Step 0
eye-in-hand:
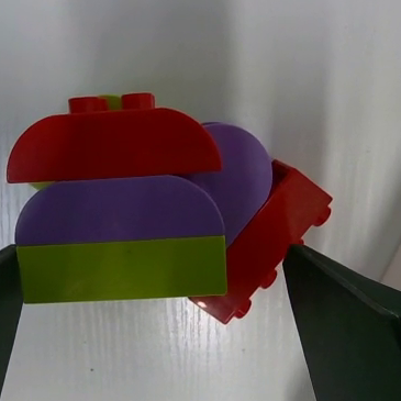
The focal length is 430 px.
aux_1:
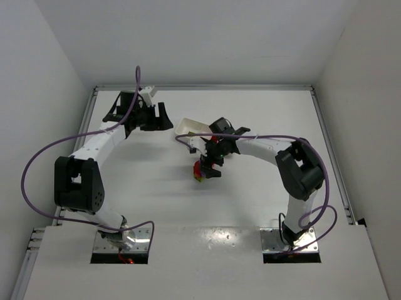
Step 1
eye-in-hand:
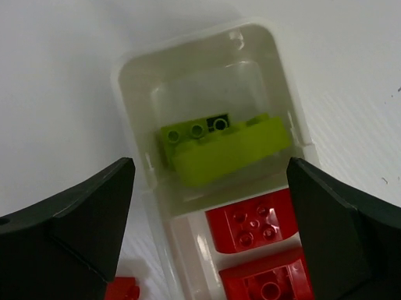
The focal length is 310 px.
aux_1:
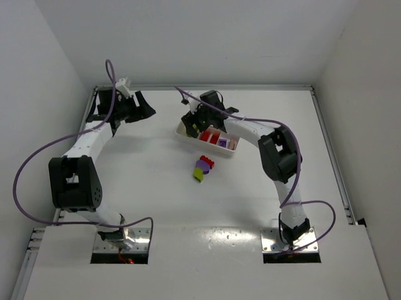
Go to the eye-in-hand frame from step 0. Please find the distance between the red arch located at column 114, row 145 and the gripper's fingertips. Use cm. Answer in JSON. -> {"result_cm": 4.5}
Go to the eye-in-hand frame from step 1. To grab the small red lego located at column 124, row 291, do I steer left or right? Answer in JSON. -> {"result": "left"}
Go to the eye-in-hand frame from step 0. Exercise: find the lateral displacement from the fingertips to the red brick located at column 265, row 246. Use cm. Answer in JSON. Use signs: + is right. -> {"right_cm": 4.1}
